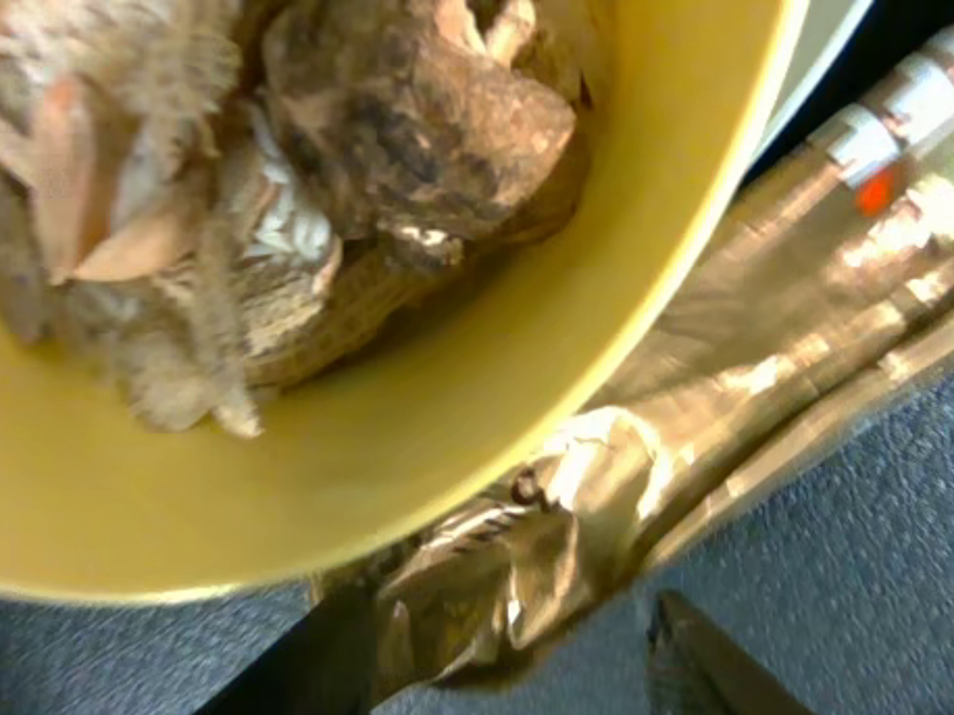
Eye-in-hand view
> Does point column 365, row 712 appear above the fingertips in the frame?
no
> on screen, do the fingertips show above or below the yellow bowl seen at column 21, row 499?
below
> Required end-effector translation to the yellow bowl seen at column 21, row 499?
2 in left, 1 in up, 0 in back
